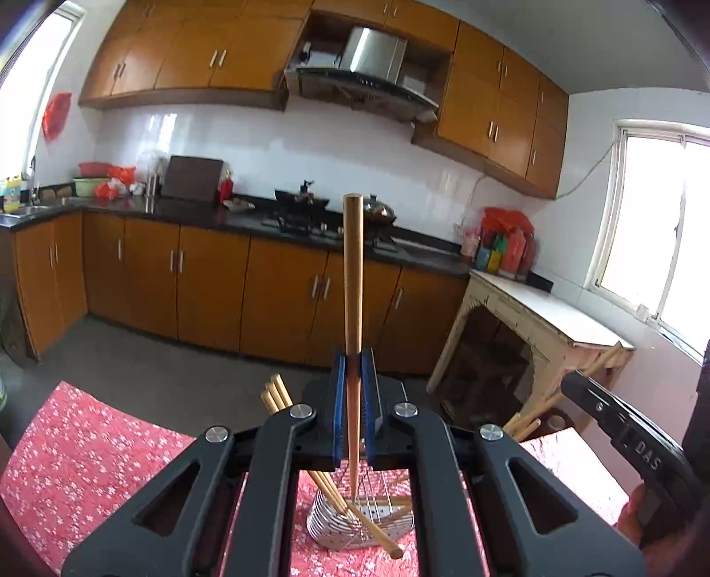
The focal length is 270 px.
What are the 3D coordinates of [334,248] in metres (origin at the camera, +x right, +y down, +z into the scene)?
(-0.091, -0.188, 1.276)

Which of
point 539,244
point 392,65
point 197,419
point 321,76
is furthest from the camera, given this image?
point 539,244

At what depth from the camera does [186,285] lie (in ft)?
3.993

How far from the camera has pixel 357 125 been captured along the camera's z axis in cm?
157.9

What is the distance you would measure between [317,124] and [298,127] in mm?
125

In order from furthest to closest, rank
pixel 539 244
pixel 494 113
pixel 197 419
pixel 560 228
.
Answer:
pixel 539 244
pixel 560 228
pixel 494 113
pixel 197 419

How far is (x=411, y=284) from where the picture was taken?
55.41 inches

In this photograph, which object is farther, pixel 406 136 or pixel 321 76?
pixel 406 136

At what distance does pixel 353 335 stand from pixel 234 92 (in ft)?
5.392

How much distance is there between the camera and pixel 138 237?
107.3 centimetres

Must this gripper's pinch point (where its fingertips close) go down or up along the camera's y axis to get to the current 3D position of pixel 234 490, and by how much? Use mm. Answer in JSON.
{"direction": "down", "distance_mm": 22}

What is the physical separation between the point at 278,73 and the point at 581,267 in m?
2.152

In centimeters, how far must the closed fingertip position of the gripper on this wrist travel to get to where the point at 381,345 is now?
144.0

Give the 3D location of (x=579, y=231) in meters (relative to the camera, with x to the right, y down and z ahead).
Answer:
(1.528, -0.384, 1.365)

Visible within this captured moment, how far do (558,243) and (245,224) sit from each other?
2024 millimetres

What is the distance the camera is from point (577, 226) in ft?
4.553

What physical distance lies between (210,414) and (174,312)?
60.0 cm

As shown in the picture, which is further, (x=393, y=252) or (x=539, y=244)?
(x=539, y=244)

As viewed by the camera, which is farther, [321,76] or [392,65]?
[392,65]

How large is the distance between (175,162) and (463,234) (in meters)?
2.141

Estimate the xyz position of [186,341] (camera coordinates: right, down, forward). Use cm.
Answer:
(-95.6, 30.0, 133.3)

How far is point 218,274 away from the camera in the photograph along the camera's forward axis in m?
1.227

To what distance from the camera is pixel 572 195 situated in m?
1.419

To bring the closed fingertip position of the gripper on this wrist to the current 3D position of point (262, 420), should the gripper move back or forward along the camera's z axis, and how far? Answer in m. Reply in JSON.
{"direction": "forward", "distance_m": 0.958}

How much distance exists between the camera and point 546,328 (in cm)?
82.1

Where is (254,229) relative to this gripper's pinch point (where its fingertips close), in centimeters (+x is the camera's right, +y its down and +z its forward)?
(-46.1, -30.9, 105.9)

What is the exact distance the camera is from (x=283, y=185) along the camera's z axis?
5.412 feet
